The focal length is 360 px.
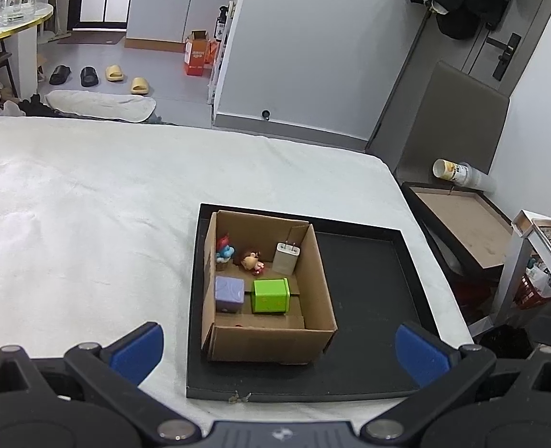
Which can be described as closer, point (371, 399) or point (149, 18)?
point (371, 399)

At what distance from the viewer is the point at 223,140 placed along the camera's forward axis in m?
0.889

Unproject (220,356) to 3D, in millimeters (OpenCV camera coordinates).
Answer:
(-72, 170, 436)

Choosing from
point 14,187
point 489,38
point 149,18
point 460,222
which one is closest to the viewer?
point 14,187

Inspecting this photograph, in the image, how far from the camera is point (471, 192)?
1.135 m

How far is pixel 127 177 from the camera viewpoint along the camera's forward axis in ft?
2.305

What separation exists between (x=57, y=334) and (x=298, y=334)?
33.5cm

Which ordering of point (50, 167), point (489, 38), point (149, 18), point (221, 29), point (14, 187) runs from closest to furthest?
point (14, 187)
point (50, 167)
point (489, 38)
point (221, 29)
point (149, 18)

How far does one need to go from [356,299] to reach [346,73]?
5.007 ft

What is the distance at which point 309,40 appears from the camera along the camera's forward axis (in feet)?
5.399

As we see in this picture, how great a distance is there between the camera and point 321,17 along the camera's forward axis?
1561 millimetres

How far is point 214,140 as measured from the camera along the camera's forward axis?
0.883 m

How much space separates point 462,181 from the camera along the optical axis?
3.529ft

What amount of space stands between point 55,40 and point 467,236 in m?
3.376

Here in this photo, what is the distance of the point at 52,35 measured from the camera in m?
2.448

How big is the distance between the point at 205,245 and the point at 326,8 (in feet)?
4.975

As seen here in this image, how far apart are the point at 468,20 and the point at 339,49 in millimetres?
710

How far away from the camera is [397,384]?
505mm

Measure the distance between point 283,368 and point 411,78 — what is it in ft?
5.645

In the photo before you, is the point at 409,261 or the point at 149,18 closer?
the point at 409,261

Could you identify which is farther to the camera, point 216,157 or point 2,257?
point 216,157

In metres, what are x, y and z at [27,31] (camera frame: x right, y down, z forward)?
(-1.316, -1.041, 1.344)

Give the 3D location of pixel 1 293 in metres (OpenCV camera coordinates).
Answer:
(-0.427, 0.101, 0.427)
